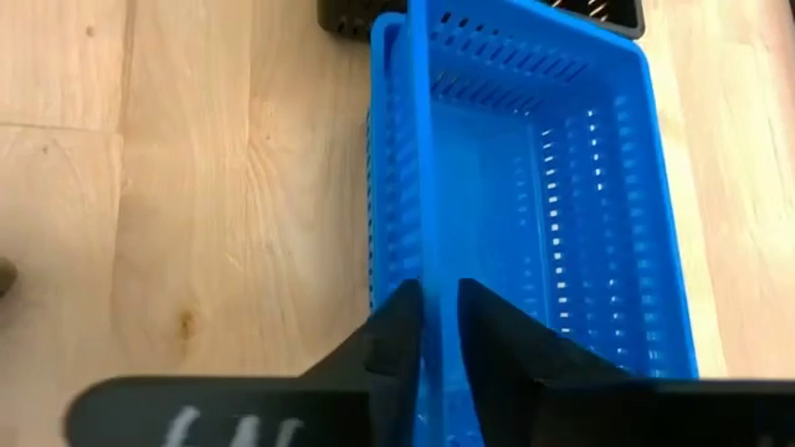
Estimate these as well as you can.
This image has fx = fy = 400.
the move, not forward, that aims the claw at the black basket @ (349, 25), in cm?
left by 3.4 / up by 7.7
How far is the blue basket @ (517, 186) from the tool's pointing line, up or down, in the wrist camera image, in cm?
up by 0.3
How far should the hand move laterally to line up with the blue basket @ (517, 186), in cm?
right by 4.8
fingertips to the black basket @ (349, 25), forward component along the gripper's pointing direction only, in cm?
11.1
